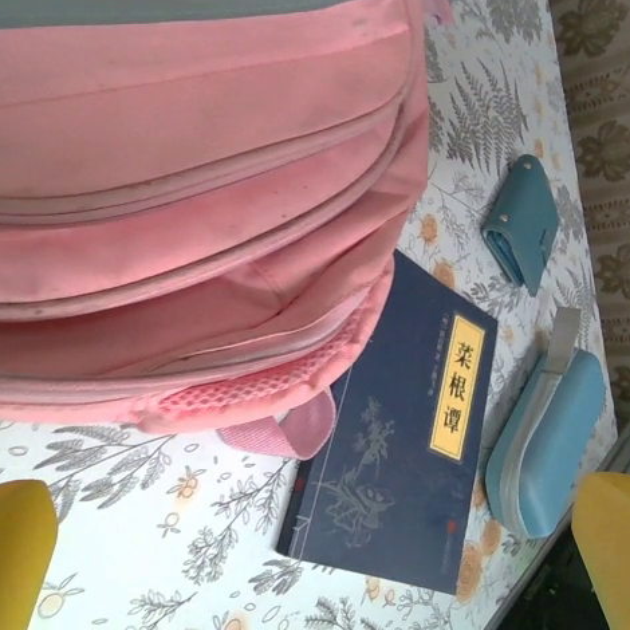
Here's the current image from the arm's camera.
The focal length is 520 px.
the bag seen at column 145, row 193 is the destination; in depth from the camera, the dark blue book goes closer
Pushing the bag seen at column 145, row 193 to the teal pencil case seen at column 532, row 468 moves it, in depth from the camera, farther
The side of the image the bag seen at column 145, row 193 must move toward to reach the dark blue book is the right.
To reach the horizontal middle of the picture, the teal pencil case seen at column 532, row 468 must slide left.
